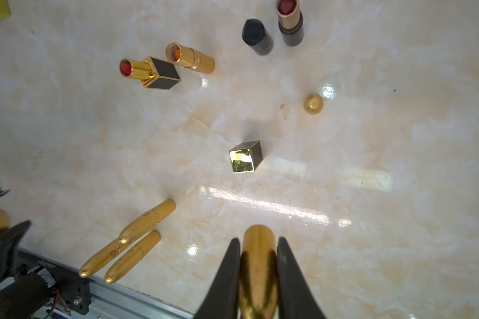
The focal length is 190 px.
Sanity check: how long is the gold lipstick seen at (181, 55) really?
A: 1 cm B: 3 cm C: 5 cm D: 2 cm

C

